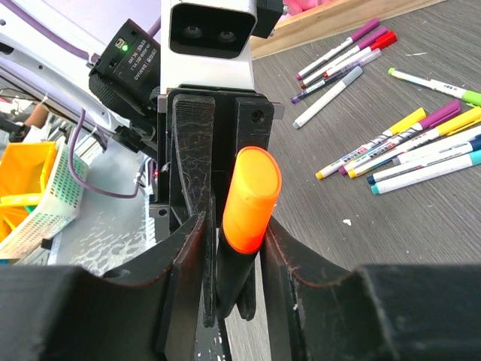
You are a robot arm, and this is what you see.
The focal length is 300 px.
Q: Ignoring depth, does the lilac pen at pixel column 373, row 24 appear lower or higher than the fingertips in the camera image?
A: higher
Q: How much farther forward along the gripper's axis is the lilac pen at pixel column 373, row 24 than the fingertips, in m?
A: around 0.382 meters
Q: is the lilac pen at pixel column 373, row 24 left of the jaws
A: no
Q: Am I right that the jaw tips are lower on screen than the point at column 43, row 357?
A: no
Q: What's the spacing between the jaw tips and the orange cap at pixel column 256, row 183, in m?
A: around 0.052 meters
